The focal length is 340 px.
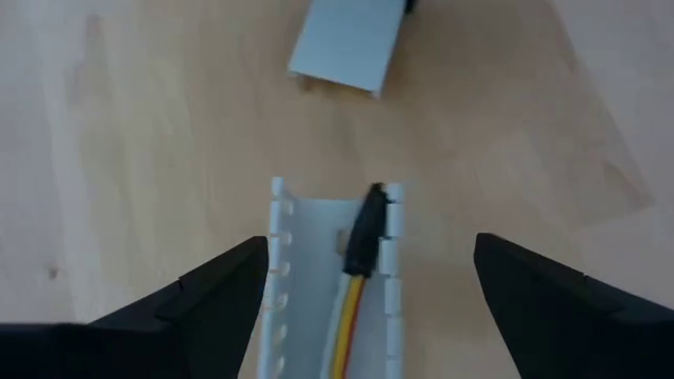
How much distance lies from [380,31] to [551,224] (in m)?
0.135

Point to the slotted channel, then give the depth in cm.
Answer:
(305, 305), 17.2 cm

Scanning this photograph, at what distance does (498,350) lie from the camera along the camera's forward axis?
0.161m

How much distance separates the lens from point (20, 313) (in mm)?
186

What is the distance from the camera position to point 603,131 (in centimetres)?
17.6

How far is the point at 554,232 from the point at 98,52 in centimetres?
28.7

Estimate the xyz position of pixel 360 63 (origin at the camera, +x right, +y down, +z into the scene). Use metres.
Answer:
(0.011, -0.070, 0.183)

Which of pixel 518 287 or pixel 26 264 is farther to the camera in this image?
pixel 26 264

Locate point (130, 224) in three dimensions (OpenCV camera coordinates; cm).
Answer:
(-11.8, 1.8, 19.0)

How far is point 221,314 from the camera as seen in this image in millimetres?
73

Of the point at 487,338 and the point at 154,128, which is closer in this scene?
the point at 487,338

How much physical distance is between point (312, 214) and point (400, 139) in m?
0.062

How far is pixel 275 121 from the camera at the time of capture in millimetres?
194

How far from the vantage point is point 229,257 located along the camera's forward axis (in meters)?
0.087

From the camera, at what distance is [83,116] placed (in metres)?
0.207

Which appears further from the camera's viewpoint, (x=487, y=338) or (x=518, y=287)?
(x=487, y=338)

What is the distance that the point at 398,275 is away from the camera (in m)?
0.169

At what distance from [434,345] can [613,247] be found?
100 millimetres
